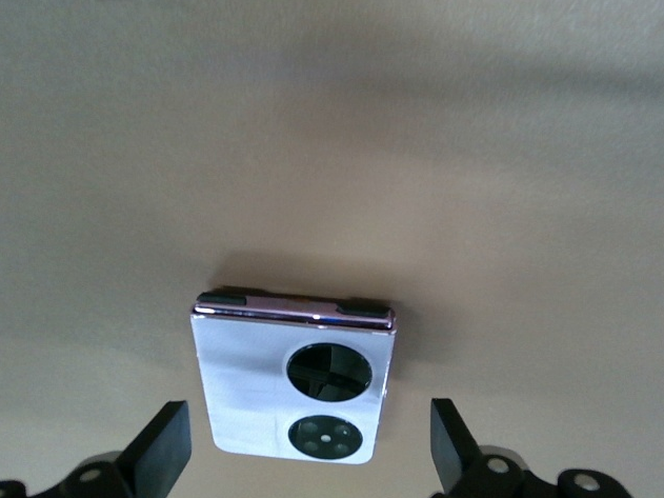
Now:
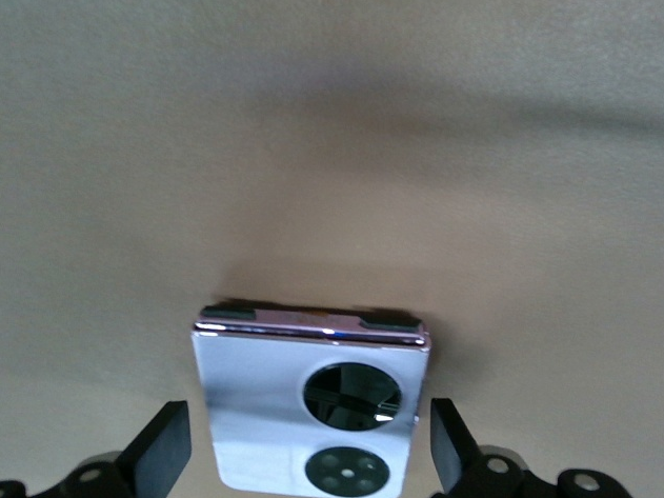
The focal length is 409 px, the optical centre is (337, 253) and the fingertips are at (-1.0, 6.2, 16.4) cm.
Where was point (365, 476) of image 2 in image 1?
[341, 441]
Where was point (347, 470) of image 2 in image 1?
[325, 435]
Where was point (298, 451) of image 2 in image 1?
[282, 418]
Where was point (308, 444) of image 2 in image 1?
[291, 413]
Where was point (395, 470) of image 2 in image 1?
[367, 436]
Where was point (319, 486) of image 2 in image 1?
[301, 450]
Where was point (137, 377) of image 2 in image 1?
[140, 353]
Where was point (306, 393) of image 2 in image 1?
[289, 369]
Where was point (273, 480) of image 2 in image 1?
[260, 444]
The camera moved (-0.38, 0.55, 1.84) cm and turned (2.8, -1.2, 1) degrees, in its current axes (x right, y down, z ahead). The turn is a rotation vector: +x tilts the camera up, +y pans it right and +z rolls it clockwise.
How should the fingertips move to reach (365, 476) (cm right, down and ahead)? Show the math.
Same point in image 1: (341, 441)
Lens distortion: small
Corrected for the turn = (341, 441) rotated by (-2.8, 1.2, -1) degrees = (353, 466)
Parallax in x = 353 - 365 = -12 px
Pixels from centre = 353 - 337 = 16 px
Depth = (focal length × move right - pixels from centre × move ahead) / parallax = (409 × (-0.38) - 16 × 1.84) / (-12) = (-155.42 - 29.44) / (-12) = -184.86 / (-12) = 15.4 cm
Right of the camera = (x - centre x) × depth / focal length = (365 - 337) × 15.4 / 409 = 1.1 cm
Down from the camera = (y - centre y) × depth / focal length = (476 - 253) × 15.4 / 409 = 8.4 cm
Offset = (right, down, depth) - fingertips = (1.1, 8.4, 15.4) - (-1.0, 6.2, 16.4) = (2.1, 2.2, -1.0) cm
Between the fingers? no
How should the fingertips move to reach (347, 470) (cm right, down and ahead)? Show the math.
Same point in image 1: (325, 435)
Lens distortion: small
Corrected for the turn = (325, 435) rotated by (-2.8, 1.2, -1) degrees = (337, 460)
Parallax in x = 337 - 347 = -10 px
Pixels from centre = 337 - 337 = 0 px
Depth = (focal length × move right - pixels from centre × move ahead) / parallax = (409 × (-0.38) - 0 × 1.84) / (-10) = (-155.42 - 0) / (-10) = -155.42 / (-10) = 15.5 cm
Right of the camera = (x - centre x) × depth / focal length = (347 - 337) × 15.5 / 409 = 0.4 cm
Down from the camera = (y - centre y) × depth / focal length = (470 - 253) × 15.5 / 409 = 8.2 cm
Offset = (right, down, depth) - fingertips = (0.4, 8.2, 15.5) - (-1.0, 6.2, 16.4) = (1.4, 2.0, -0.9) cm
Between the fingers? no
